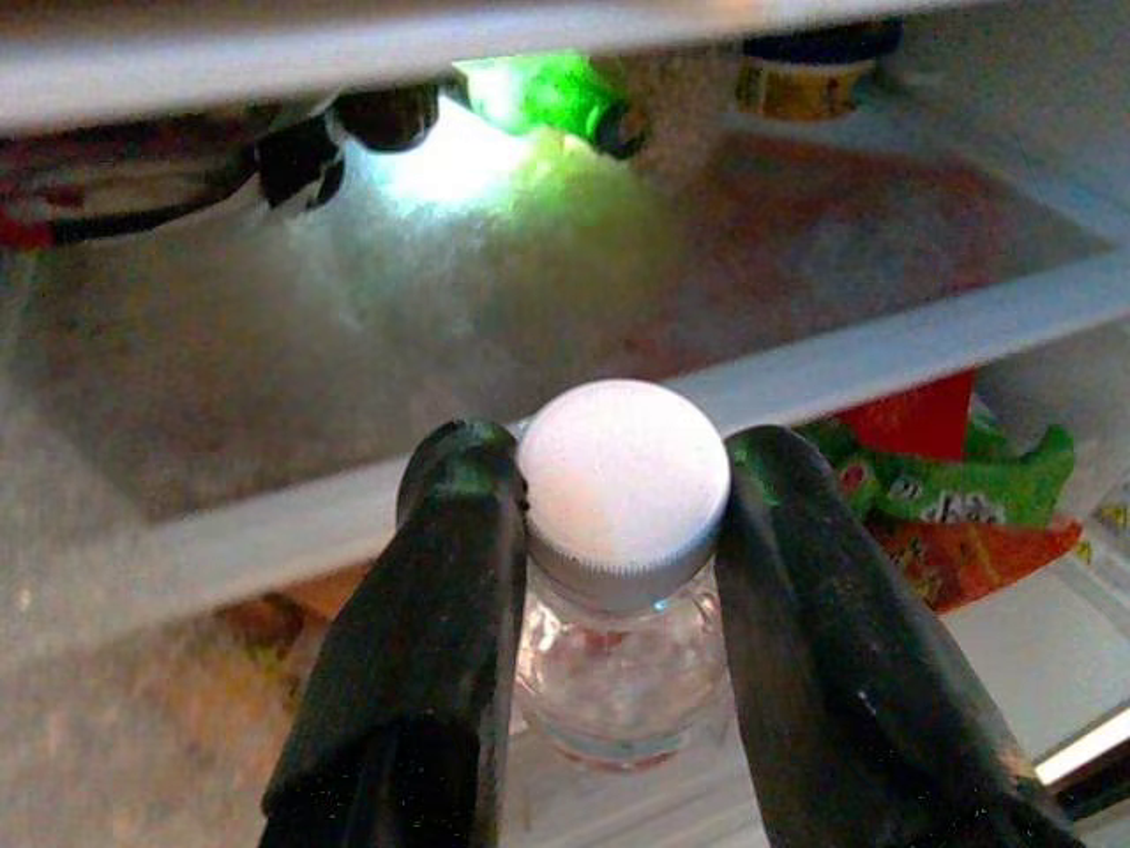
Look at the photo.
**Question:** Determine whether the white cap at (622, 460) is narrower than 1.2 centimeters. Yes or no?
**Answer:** no

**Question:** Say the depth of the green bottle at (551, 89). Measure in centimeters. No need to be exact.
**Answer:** It's roughly 41 centimeters from the lens.

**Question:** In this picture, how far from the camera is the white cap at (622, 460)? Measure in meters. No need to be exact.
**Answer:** Looks like 0.09 meters.

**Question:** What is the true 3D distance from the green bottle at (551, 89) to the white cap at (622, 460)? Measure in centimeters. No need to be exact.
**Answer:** Just about 38 centimeters.

